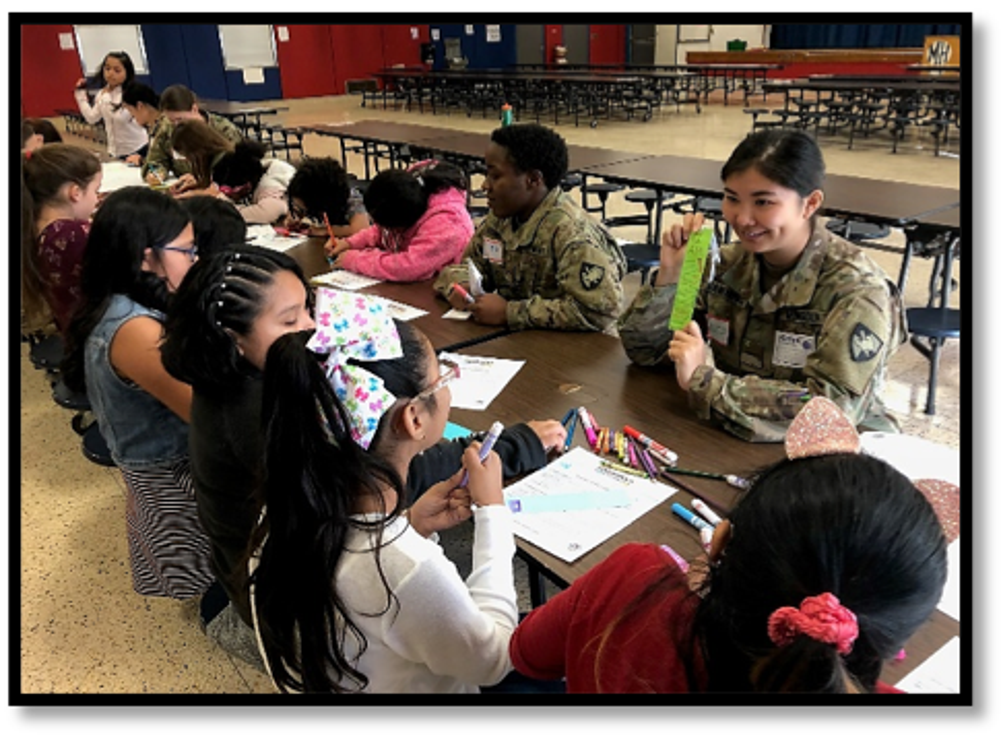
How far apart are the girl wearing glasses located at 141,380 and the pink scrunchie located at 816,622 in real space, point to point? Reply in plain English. Close to 1.36 m.
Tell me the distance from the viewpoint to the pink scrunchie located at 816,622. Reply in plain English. Maybe 0.95 m.
